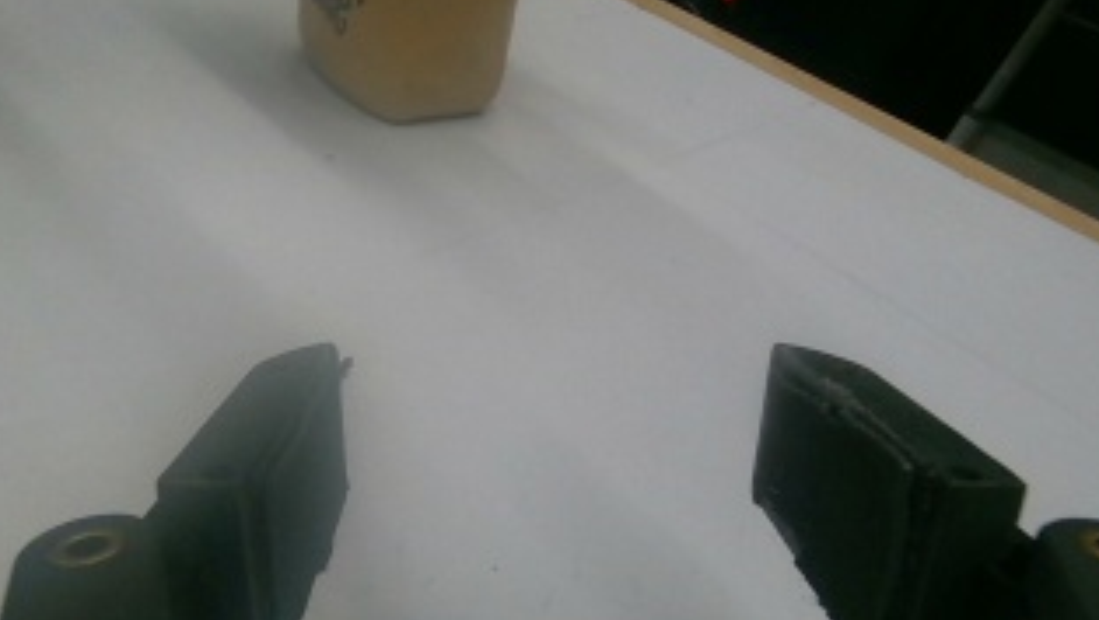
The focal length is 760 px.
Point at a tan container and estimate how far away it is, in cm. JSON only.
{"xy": [411, 26], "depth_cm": 25.3}
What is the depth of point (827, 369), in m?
0.090
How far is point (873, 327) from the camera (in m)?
0.248
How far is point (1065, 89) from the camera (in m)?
1.325
